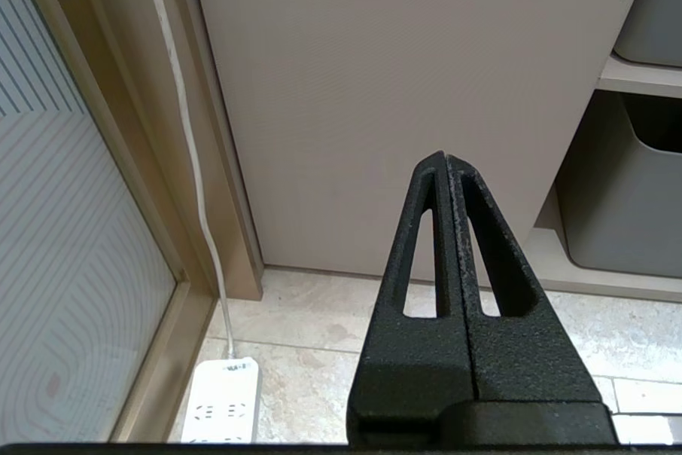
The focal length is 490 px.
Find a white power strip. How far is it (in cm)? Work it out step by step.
Location: (223, 389)
Edge pixels: (189, 399), (258, 400)
Size in the image = sqrt((258 - 189)^2 + (400 - 399)^2) = 69 px
Real size: about 9.8 cm
Distance = focal length * real size / size in the image = 490 * 9.8 / 69 = 69.6 cm
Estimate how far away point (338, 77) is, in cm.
54.8
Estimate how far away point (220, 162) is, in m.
0.618
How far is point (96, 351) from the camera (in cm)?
55.1
